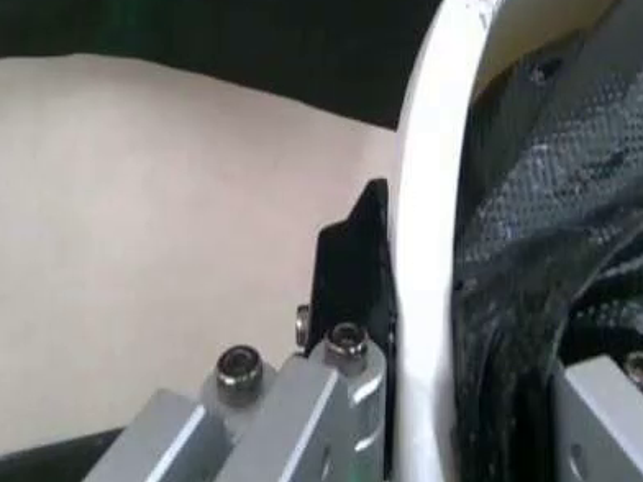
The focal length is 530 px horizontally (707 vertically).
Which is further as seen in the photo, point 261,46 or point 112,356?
point 112,356

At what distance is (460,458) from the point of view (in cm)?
9.2

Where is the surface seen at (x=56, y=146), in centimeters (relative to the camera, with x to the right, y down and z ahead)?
(-16.3, -4.4, 33.9)

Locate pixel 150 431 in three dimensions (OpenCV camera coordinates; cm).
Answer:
(-2.3, 2.0, 7.6)

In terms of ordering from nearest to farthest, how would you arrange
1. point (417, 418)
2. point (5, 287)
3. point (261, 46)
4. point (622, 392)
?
point (622, 392) → point (417, 418) → point (261, 46) → point (5, 287)

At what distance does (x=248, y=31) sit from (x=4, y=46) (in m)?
0.123

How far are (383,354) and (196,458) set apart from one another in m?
0.032

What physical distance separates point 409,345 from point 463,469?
1.8cm

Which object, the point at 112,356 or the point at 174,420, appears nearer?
the point at 174,420

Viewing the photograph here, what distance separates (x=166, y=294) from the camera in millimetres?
444

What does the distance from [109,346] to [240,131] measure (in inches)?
7.06

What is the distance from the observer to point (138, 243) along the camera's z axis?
0.405 metres

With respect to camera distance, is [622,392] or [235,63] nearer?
[622,392]

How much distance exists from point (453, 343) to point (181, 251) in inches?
14.02

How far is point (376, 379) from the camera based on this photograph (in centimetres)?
8.7

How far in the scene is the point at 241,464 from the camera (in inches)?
2.73

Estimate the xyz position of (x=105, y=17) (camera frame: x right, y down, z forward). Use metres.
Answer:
(-0.114, -0.089, 0.287)

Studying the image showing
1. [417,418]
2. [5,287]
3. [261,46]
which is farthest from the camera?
[5,287]

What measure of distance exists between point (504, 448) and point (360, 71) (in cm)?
27.4

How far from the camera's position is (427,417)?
93mm

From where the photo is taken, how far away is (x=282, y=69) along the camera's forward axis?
0.332 meters

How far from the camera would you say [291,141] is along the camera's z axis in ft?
1.361

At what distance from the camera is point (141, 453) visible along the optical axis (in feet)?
0.239
